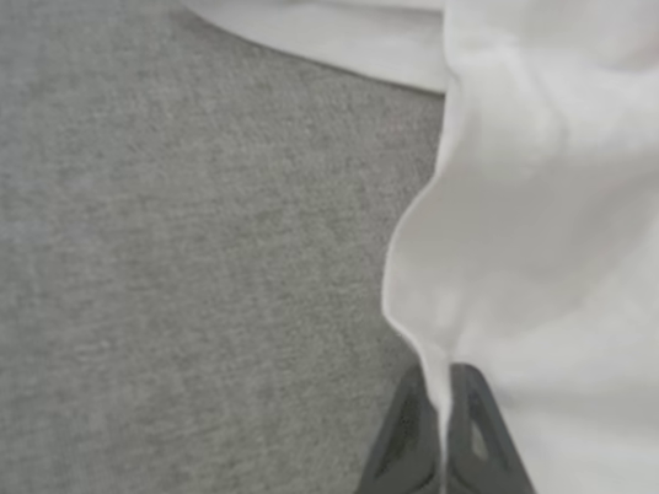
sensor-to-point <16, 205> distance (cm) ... 10.7
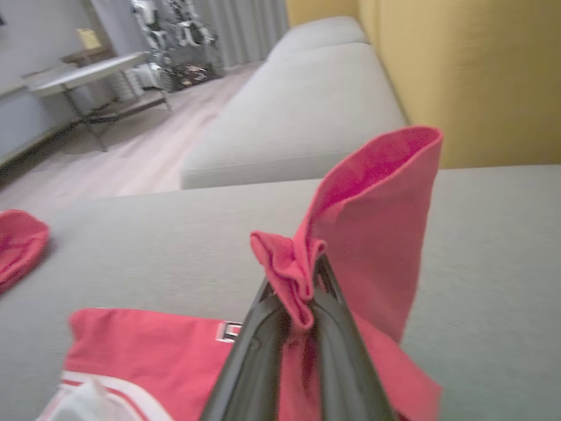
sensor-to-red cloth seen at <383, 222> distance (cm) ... 11.9
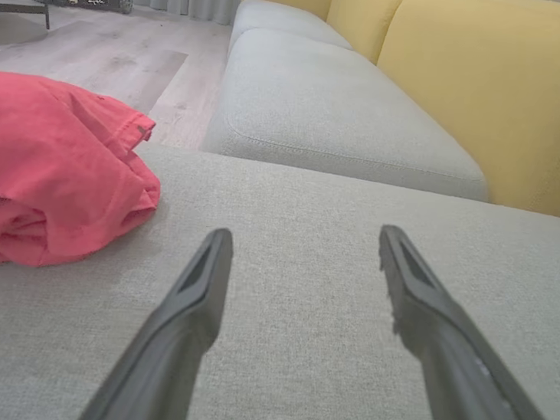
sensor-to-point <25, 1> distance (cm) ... 253.9
